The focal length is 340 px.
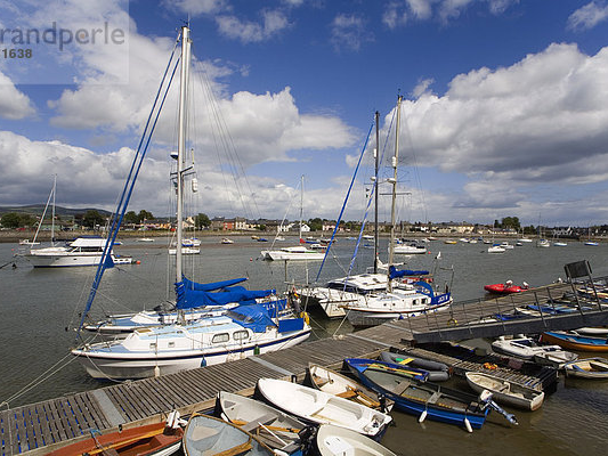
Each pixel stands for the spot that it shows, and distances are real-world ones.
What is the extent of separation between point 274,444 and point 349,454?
7.37ft

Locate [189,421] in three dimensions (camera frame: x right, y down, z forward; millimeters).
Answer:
(-3591, 6092, 10714)

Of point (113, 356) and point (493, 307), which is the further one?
point (493, 307)

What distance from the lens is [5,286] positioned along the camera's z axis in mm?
43346

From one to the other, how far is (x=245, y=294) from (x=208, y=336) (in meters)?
7.63

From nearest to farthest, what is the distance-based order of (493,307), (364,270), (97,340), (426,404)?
1. (426,404)
2. (97,340)
3. (493,307)
4. (364,270)

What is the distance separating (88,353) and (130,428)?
6293 mm

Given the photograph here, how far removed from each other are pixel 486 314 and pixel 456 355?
8.12 meters

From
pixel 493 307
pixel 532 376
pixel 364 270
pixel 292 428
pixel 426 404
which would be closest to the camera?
pixel 292 428

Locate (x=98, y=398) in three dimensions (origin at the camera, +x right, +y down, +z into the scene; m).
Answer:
(-7.60, 6.32, 12.54)

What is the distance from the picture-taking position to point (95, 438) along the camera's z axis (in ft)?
33.0

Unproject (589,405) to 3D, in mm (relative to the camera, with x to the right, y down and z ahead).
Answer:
(12390, 7726, 15075)

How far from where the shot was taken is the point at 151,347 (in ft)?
53.0

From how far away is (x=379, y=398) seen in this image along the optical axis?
13642mm

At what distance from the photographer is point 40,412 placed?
11.5 m

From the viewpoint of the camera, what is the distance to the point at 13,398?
15292mm

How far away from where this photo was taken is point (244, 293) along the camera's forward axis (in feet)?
81.8

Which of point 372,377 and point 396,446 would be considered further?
point 372,377

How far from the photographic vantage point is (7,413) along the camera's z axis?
1137cm

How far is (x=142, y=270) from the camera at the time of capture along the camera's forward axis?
198ft

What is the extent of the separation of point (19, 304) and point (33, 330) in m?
11.2

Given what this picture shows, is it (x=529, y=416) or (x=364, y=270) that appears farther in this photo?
(x=364, y=270)

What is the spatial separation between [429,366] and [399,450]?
6.02 metres
